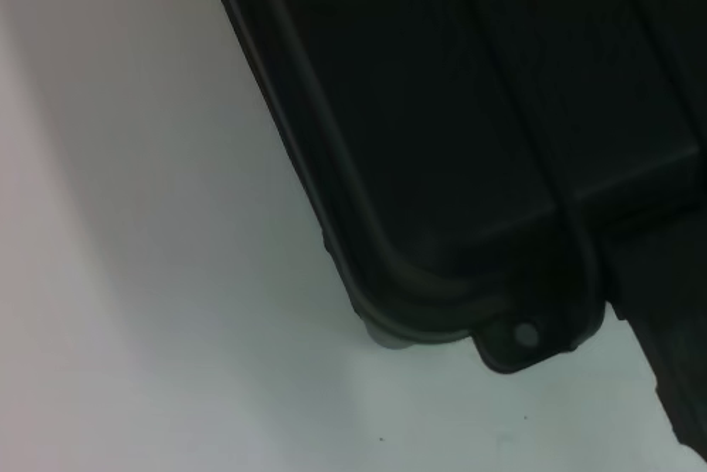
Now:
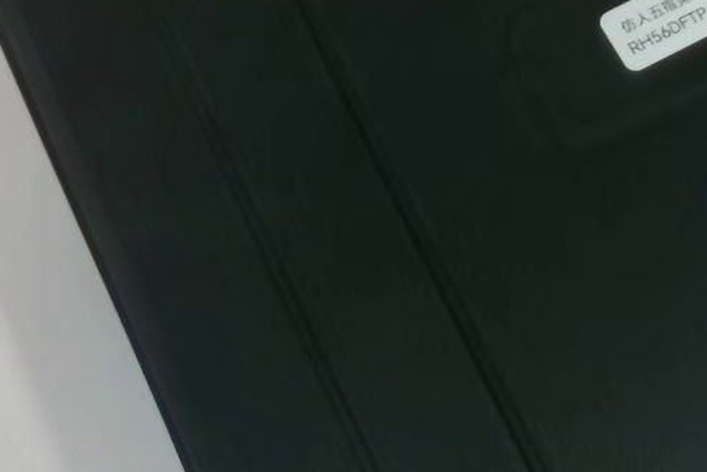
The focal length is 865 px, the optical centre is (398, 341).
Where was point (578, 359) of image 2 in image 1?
out of view
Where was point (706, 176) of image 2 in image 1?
out of view
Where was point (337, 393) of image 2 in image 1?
out of view
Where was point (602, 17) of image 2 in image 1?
out of view
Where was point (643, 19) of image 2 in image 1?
out of view
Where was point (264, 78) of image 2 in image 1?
out of view
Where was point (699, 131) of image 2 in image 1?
out of view
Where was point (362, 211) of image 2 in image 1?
out of view
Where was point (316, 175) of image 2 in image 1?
out of view
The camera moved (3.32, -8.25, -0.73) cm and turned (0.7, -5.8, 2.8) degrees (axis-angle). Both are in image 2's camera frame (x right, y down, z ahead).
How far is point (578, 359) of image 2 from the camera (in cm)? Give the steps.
Same point in image 1: out of view, so can't triangulate
Depth by eye: about 17.1 cm
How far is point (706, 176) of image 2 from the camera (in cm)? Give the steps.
Same point in image 1: out of view, so can't triangulate
Depth by eye: about 17.7 cm
